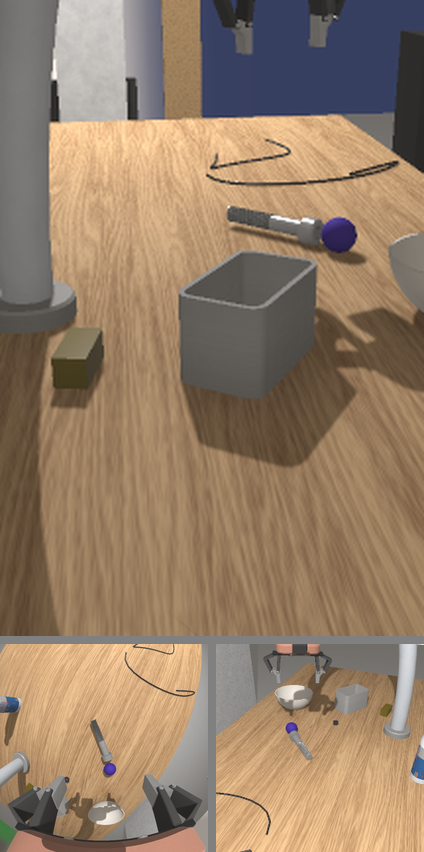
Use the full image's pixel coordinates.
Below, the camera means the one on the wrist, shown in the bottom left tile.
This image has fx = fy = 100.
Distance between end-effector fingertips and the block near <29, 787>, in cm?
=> approx. 42.3 centimetres
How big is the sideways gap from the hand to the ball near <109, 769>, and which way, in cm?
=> right by 1.8 centimetres
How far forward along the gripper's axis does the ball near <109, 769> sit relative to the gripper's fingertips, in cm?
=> approx. 17.7 centimetres
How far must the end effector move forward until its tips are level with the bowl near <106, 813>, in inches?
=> approx. 8.1 inches
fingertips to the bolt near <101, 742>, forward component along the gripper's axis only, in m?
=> approx. 0.189 metres
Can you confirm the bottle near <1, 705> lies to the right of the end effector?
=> no
